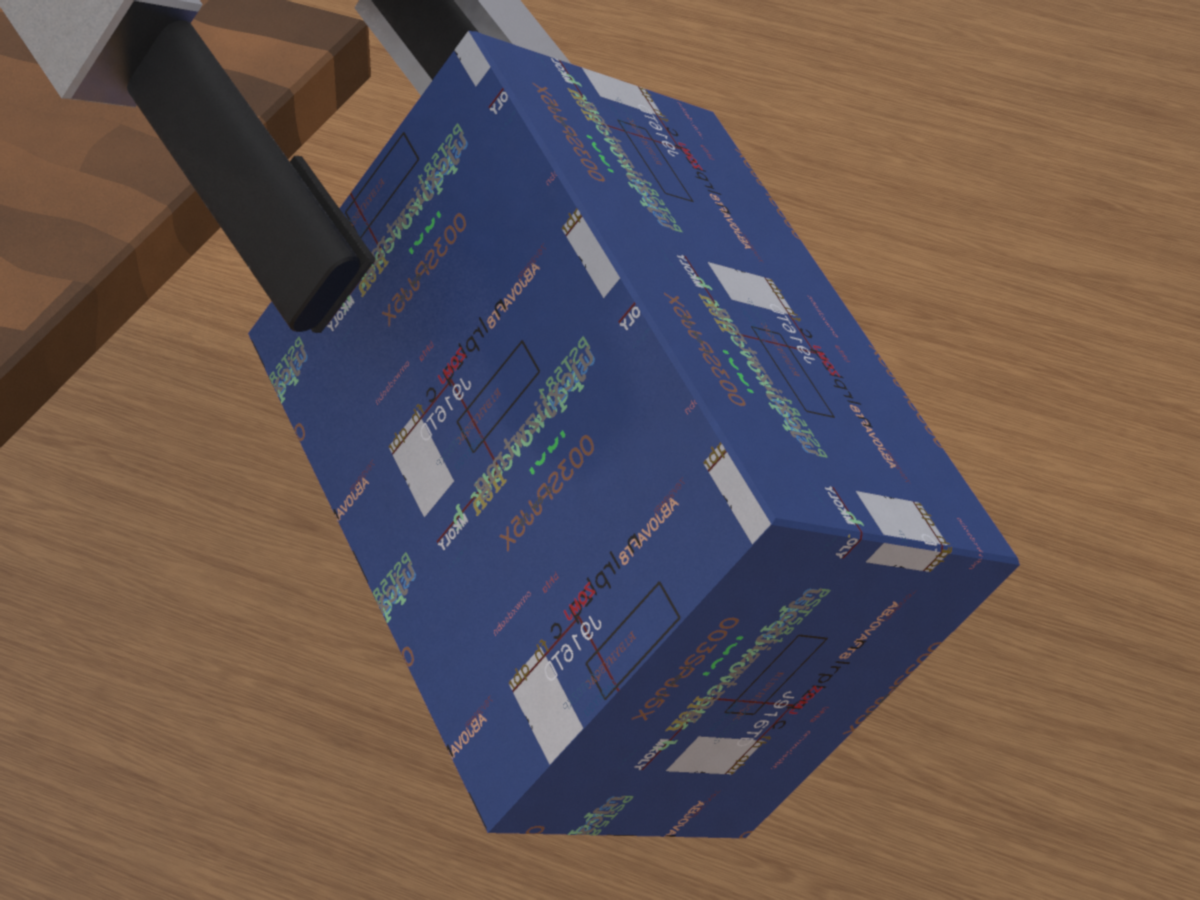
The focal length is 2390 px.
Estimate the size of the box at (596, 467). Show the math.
Physical size ≈ 13.8 cm
Endpoints: (381, 151), (807, 775)
Apparent size = sqrt((807 - 381)^2 + (775 - 151)^2) = 756 px
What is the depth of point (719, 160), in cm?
45.6
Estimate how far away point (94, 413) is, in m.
1.739
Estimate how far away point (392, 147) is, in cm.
44.0
